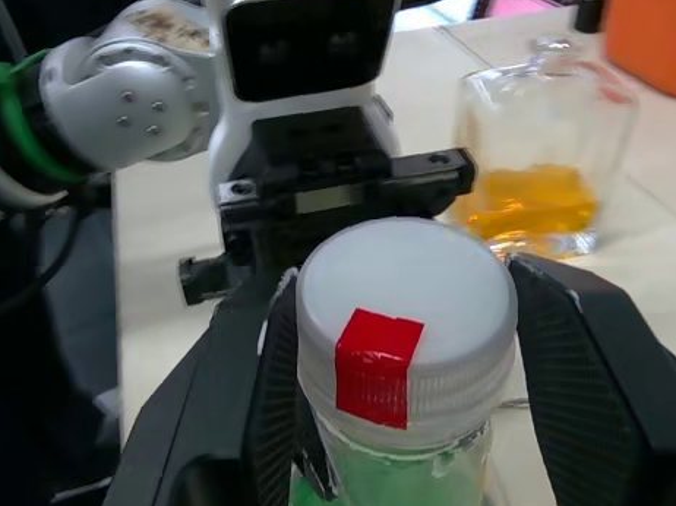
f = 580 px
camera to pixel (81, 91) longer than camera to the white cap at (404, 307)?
yes
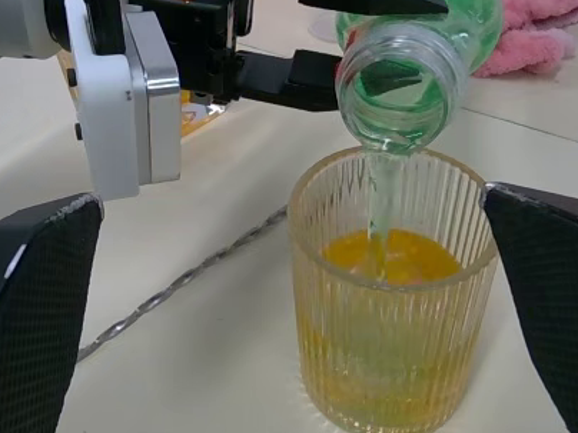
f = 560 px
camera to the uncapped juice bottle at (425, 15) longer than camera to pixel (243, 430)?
no
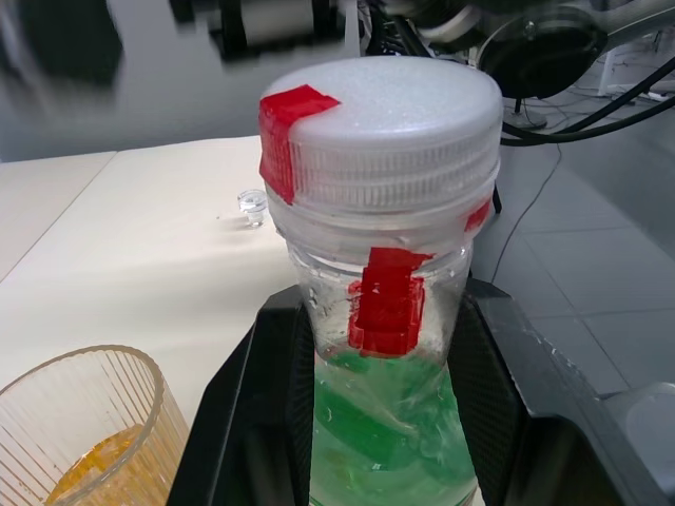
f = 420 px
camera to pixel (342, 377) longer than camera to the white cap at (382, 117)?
yes
